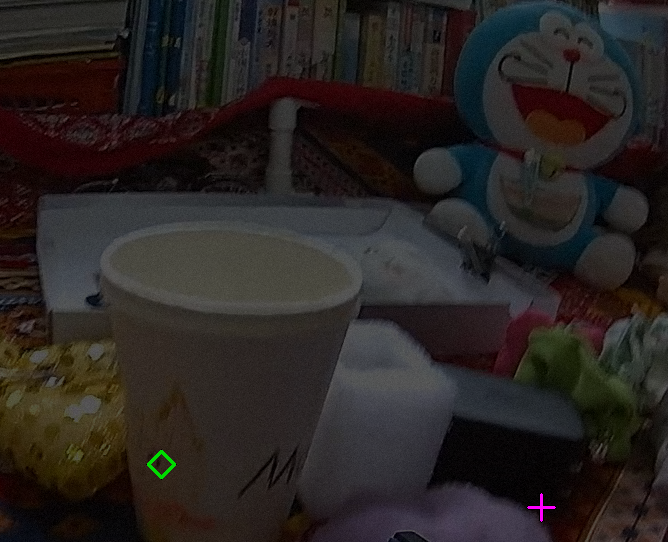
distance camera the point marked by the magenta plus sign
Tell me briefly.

About 25.9 cm from the camera.

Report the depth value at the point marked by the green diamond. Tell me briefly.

Roughly 18.8 cm.

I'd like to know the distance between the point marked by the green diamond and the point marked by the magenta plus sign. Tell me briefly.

~16.2 cm

